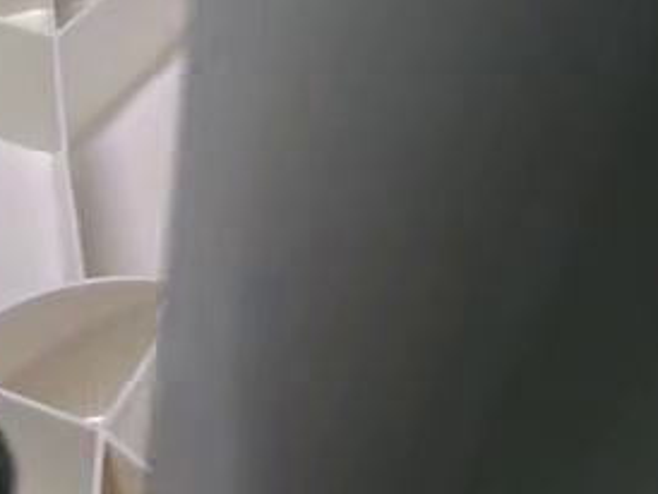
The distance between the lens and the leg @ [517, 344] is 59 mm.
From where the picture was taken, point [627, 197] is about 60 mm away.
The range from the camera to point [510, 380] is 64 mm.
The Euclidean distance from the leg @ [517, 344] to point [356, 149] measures 16 mm.
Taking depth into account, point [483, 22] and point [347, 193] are 23 mm apart.
